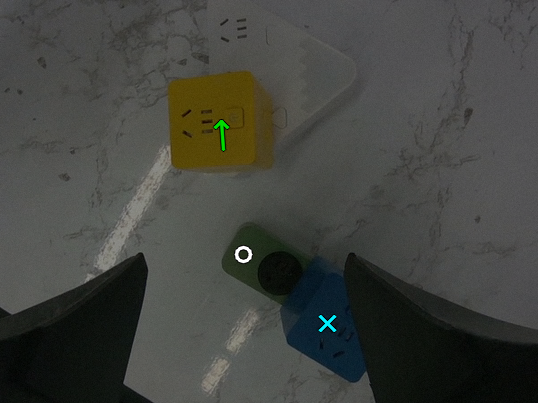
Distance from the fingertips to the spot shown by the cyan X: 0.113 m.
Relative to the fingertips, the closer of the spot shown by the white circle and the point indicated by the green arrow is the point indicated by the green arrow.
